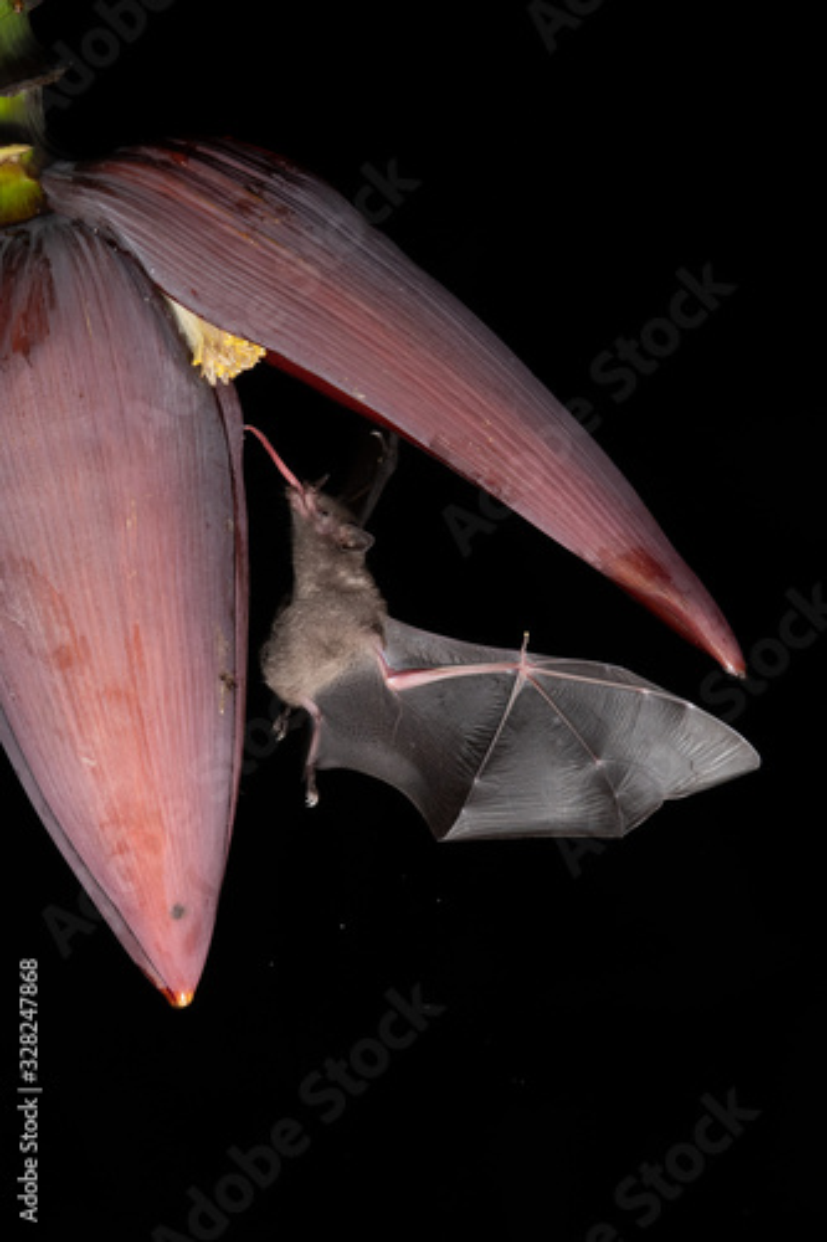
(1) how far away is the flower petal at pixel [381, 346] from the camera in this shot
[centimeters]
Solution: 46.4 cm
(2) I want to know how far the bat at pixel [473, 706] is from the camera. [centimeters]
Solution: 59.9 cm
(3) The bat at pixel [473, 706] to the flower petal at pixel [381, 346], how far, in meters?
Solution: 0.157 m
